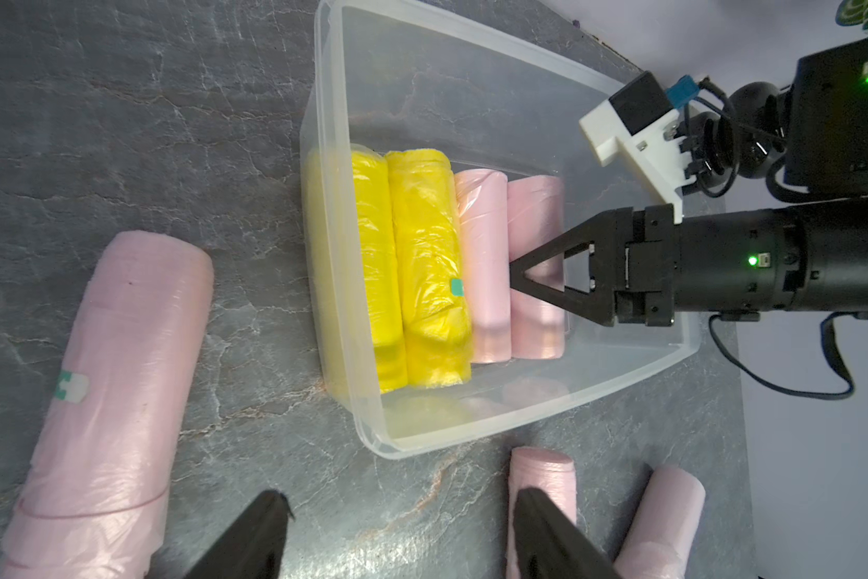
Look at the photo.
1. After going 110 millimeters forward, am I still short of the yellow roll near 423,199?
yes
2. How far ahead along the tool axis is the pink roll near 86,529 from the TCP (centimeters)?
1.9 centimeters.
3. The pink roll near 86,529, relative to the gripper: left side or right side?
Left, that's it.
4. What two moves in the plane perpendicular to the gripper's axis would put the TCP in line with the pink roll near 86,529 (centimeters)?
Go 11.4 centimeters left and 3.9 centimeters down.
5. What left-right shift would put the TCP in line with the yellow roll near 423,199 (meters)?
Probably 0.019 meters right.
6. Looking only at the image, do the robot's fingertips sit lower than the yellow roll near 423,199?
Yes.
